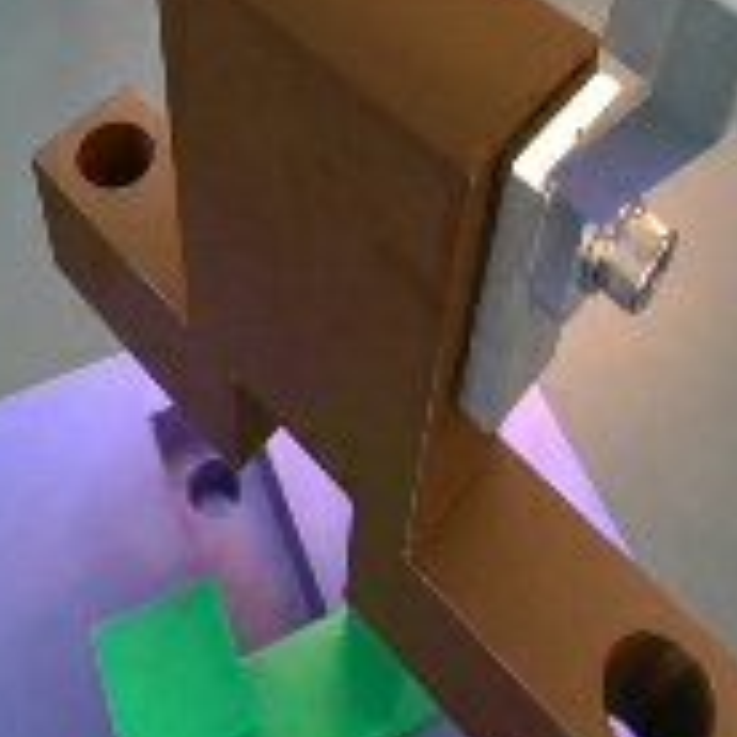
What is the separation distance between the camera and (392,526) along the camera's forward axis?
16.5 centimetres

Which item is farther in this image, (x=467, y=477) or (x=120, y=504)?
(x=120, y=504)

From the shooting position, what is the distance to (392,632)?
0.187 m

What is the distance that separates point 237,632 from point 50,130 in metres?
0.246

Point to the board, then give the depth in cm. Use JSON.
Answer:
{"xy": [8, 723], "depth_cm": 22.6}

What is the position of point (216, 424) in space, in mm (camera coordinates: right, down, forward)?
(-38, 11, 206)

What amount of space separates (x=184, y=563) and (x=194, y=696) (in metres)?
0.078

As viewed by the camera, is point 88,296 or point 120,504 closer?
point 88,296

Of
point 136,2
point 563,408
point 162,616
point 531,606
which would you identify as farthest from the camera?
point 136,2

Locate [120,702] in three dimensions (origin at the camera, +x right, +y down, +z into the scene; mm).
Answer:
(-55, 55, 179)

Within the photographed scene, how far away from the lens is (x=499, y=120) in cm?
11.6

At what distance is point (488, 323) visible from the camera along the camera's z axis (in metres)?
0.133

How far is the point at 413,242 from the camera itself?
0.124 m

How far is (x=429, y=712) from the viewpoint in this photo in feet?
0.774

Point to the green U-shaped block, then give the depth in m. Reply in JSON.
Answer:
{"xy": [232, 723], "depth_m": 0.180}

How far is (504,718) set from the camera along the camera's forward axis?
0.169m

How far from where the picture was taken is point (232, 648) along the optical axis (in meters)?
0.188

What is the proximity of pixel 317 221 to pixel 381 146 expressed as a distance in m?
0.022

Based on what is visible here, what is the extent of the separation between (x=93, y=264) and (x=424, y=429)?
4.50 inches
